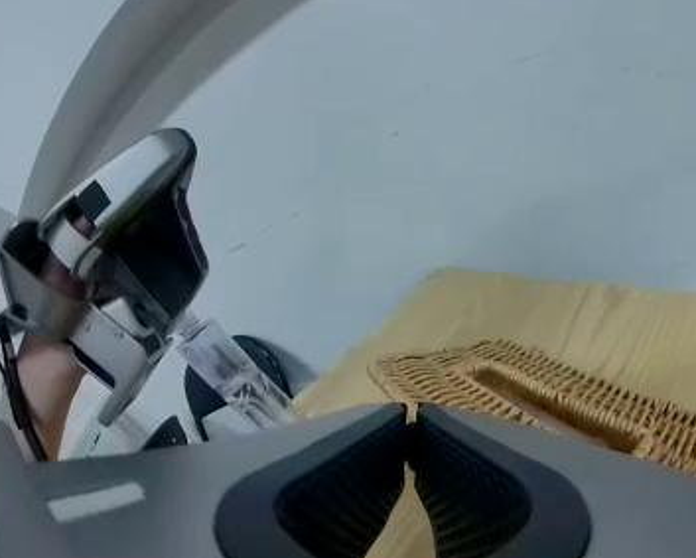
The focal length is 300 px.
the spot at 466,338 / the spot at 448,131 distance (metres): 0.362
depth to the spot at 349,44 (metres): 0.451
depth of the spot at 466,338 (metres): 0.394
